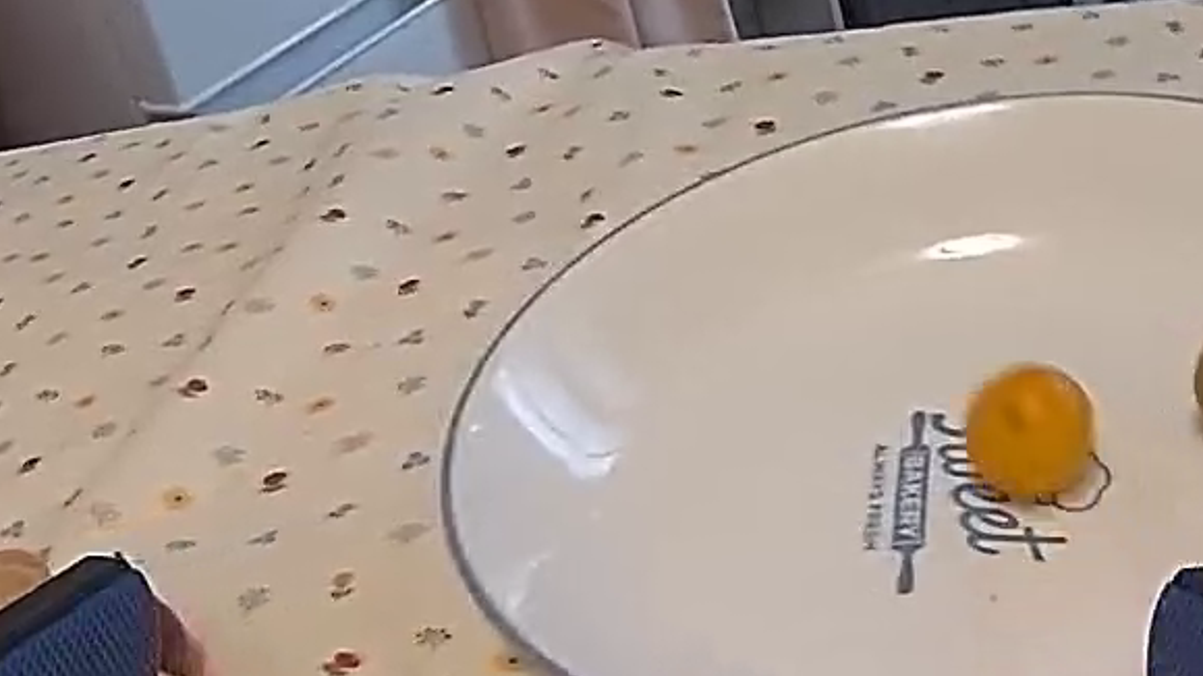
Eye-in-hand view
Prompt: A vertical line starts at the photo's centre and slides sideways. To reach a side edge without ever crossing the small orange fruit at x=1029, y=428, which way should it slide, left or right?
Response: left

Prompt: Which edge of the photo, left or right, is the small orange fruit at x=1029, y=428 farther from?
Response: left

